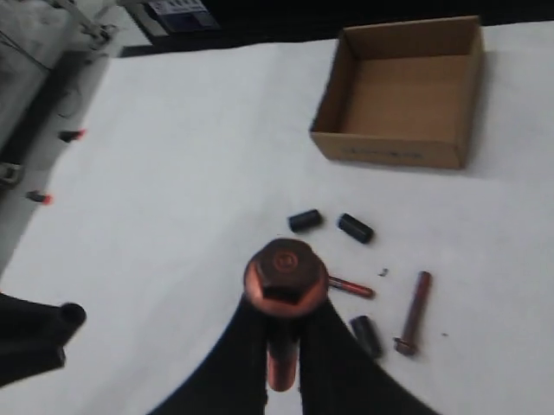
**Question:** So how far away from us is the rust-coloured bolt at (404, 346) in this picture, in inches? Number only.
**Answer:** 13.9

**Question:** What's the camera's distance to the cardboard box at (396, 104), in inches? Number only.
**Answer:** 18.5

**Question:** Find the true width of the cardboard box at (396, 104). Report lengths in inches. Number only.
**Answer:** 6.0

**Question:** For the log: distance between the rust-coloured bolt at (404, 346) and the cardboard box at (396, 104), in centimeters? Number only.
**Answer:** 25.4

